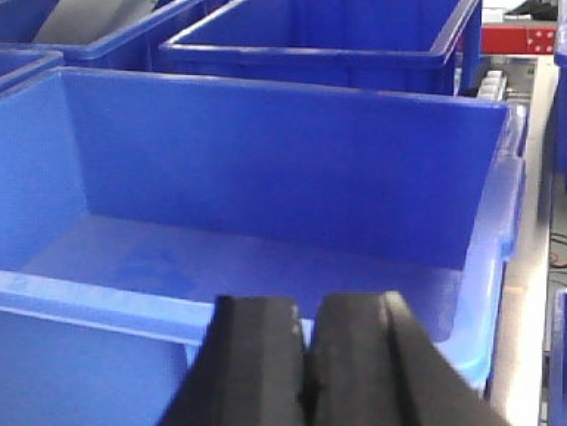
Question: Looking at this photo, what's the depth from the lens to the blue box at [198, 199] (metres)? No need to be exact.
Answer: Around 0.74m

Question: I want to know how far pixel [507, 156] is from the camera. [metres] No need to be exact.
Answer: Around 0.51m

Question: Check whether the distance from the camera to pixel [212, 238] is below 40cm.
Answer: No

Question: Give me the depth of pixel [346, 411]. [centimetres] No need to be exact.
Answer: Around 9cm

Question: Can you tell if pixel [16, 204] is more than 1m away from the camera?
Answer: No

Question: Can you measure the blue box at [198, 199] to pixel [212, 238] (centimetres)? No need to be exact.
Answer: Around 4cm

